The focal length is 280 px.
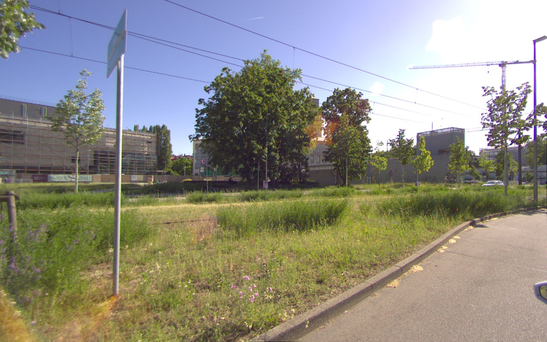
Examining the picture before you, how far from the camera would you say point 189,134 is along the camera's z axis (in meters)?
29.1

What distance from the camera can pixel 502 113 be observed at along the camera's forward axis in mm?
13220

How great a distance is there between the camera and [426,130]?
71824 mm

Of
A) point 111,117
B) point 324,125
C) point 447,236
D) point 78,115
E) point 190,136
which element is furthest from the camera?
point 324,125

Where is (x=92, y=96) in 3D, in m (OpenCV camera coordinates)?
(-9.03, -3.63, 13.82)

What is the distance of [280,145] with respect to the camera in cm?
3994

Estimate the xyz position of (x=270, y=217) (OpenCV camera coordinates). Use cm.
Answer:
(-13, 115, 746)

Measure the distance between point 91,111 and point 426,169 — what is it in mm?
64821

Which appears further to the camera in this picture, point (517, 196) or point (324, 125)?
point (324, 125)

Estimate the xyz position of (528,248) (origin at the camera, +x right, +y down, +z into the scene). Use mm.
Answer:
(5279, 1505, 5861)

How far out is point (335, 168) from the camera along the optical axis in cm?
5290

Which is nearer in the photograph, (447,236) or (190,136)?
(447,236)

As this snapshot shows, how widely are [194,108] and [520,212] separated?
28.4 metres

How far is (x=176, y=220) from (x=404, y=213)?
284 inches

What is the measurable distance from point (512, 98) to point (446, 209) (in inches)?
305

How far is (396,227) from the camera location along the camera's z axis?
6948 mm

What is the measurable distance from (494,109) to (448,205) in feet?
22.9

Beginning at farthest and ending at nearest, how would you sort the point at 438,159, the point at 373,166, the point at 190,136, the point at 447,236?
1. the point at 438,159
2. the point at 373,166
3. the point at 190,136
4. the point at 447,236

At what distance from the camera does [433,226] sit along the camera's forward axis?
7502mm

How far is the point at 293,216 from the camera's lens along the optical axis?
7.43m

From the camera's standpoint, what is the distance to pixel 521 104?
519 inches

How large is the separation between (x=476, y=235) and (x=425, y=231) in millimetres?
1482

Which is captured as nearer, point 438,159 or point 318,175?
point 318,175
